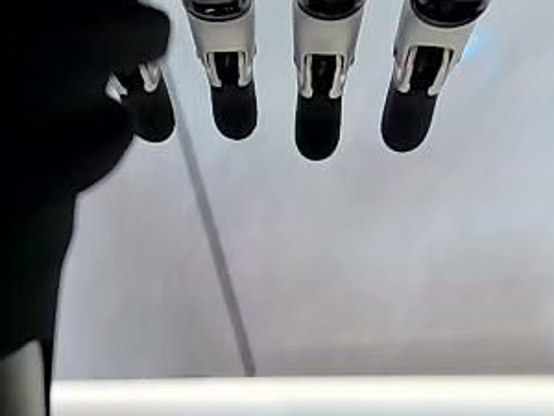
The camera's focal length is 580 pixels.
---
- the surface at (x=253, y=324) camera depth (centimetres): 61.5
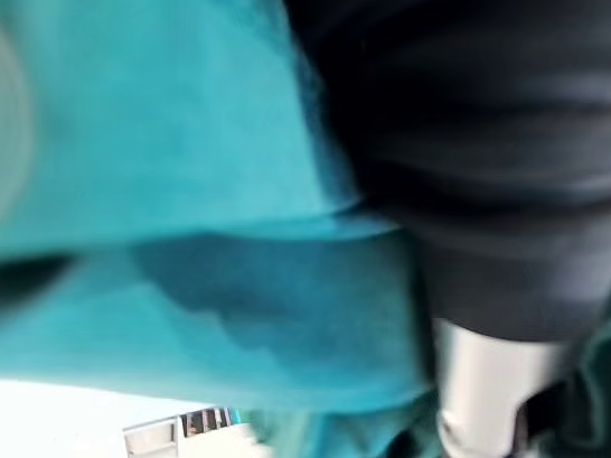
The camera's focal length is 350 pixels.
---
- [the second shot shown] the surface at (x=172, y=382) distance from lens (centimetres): 6.8
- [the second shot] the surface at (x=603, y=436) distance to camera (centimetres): 7.0
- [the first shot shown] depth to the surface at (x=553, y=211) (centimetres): 46.8
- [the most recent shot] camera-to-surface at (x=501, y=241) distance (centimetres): 5.6
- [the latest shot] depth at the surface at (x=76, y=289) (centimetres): 5.8
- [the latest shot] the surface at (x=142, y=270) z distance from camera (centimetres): 6.0
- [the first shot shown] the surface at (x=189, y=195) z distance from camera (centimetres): 62.1
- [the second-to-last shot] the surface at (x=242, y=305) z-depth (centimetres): 61.8
